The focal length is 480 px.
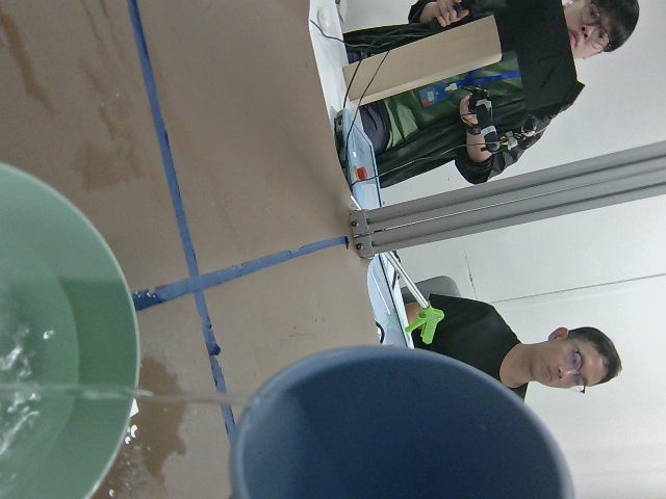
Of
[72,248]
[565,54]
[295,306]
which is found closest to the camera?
[72,248]

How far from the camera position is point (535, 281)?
2.444 meters

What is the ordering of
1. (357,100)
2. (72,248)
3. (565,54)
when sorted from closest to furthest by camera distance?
(72,248) → (565,54) → (357,100)

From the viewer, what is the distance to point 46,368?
0.190 metres

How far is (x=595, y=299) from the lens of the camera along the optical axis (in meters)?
2.369

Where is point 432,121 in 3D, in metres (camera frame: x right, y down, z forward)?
(0.318, -0.412, 1.562)

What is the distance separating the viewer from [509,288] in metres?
2.486

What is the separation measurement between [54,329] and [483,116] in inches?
57.42

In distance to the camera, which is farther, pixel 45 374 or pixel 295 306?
pixel 295 306

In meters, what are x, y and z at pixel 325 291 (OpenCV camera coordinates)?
(-0.010, 0.049, 0.535)

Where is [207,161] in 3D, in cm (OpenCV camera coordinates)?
(-9.5, -6.4, 35.9)

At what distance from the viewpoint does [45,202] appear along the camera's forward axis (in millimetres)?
174

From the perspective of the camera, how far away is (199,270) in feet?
1.054

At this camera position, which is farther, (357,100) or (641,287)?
(641,287)

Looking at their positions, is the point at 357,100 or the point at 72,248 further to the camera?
the point at 357,100

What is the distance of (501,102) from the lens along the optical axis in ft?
4.887

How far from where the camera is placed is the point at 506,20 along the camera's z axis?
117.0 centimetres

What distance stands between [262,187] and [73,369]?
27.1 cm

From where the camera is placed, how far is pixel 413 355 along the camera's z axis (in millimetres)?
184

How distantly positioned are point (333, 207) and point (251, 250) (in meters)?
0.243

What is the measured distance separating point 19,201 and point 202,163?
18.7 centimetres

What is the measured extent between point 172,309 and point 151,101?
5.30 inches

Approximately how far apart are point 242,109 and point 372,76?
91.6 centimetres
